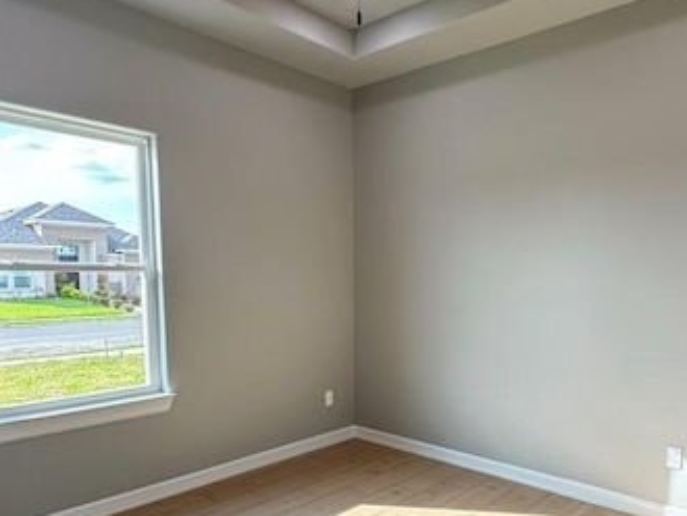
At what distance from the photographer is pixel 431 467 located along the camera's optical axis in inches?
139

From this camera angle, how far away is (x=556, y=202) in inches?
125

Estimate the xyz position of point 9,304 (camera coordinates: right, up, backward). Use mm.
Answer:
(-1584, -250, -2738)

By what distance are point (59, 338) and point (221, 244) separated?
106cm

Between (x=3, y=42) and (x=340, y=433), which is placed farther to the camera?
(x=340, y=433)

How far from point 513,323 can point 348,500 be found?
4.80 ft

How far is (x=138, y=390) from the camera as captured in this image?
10.4 feet

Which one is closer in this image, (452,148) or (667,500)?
(667,500)

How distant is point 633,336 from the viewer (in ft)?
9.20

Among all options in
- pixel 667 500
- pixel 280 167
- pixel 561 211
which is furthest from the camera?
pixel 280 167

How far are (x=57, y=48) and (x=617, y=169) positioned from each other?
113 inches

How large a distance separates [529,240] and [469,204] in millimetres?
495

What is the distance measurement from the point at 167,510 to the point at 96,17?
8.54ft

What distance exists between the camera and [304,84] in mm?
4033

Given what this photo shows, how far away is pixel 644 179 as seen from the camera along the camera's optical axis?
9.27ft

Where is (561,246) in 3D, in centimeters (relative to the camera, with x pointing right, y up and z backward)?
(127, 5, -314)

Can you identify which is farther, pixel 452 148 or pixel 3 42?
pixel 452 148

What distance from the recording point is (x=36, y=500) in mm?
2681

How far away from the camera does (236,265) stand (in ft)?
11.8

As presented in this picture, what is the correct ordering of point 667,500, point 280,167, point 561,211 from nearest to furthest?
point 667,500 → point 561,211 → point 280,167

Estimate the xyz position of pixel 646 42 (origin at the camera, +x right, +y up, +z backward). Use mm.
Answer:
(1544, 1062, -2863)

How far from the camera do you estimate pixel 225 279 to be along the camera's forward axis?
3536 millimetres

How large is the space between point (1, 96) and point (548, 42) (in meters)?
2.80
